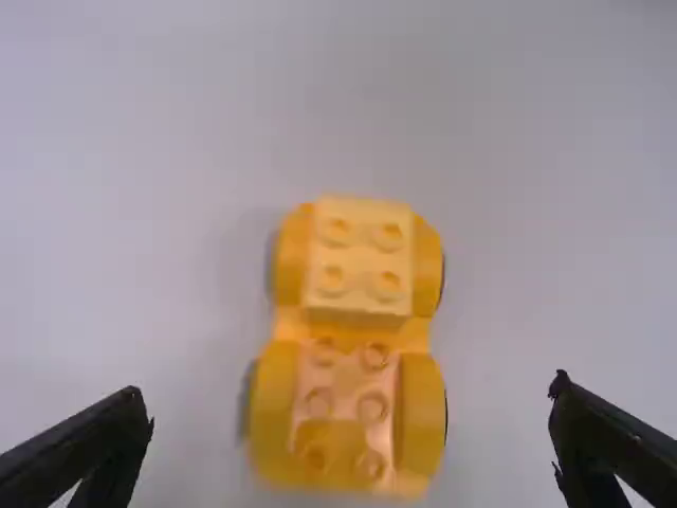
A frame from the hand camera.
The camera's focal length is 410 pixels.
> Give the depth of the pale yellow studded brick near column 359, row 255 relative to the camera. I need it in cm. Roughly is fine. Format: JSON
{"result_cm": 13}
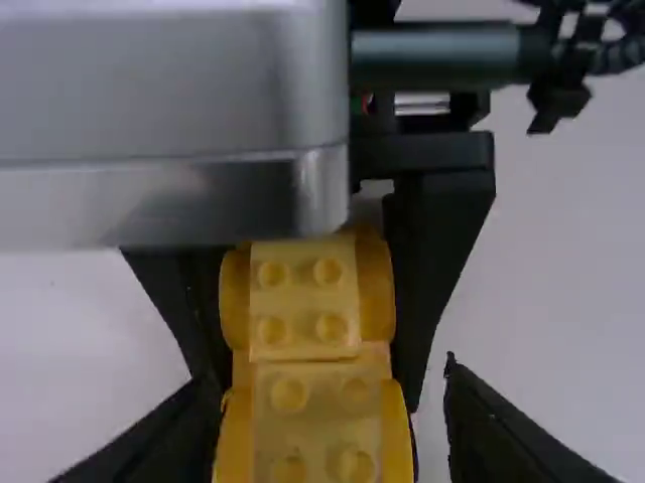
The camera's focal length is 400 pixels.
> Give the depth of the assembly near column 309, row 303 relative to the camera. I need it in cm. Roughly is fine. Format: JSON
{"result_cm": 10}
